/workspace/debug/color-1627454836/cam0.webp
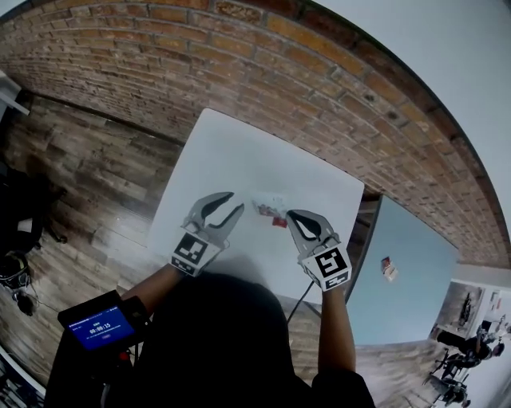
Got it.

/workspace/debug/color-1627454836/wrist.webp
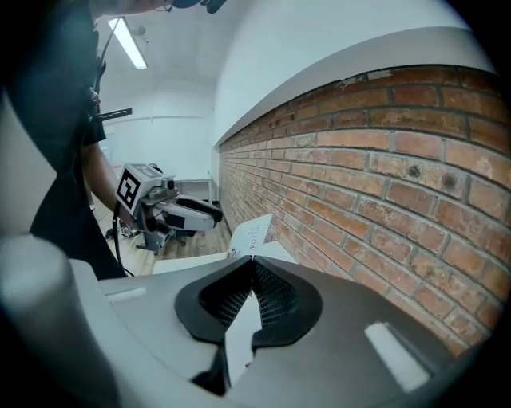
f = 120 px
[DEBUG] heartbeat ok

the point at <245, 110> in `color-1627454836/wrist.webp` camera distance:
56.6 cm
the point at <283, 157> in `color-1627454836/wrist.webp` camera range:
55.0 cm
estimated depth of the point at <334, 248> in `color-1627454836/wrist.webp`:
32.6 cm
